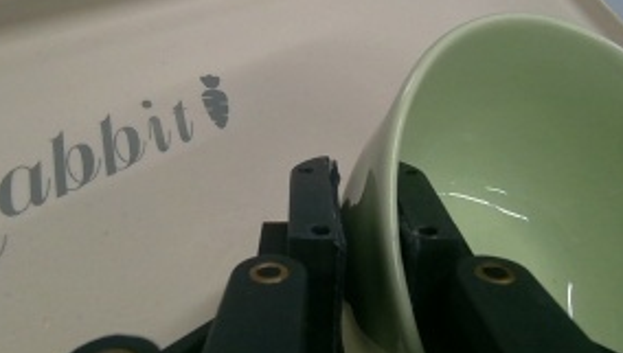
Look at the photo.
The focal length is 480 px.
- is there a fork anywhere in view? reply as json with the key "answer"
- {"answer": "no"}
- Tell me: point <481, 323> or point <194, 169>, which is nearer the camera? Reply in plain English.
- Point <481, 323> is closer.
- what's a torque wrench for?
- it's for tightening a bolt or nut to a set amount of torque.
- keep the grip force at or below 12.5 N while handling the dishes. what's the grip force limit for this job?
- the grip force limit is 12.5 N.
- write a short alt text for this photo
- a black gripper pinches the rim of a green bowl beside printed lettering and a little carrot on a pale surface.
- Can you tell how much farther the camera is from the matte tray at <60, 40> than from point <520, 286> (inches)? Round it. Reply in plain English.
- My estimate is 3 inches.
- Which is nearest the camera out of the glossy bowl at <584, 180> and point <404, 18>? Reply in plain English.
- Going with the glossy bowl at <584, 180>.
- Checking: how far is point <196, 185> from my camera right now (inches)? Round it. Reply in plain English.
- 5 inches.
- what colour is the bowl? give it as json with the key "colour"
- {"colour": "light green"}
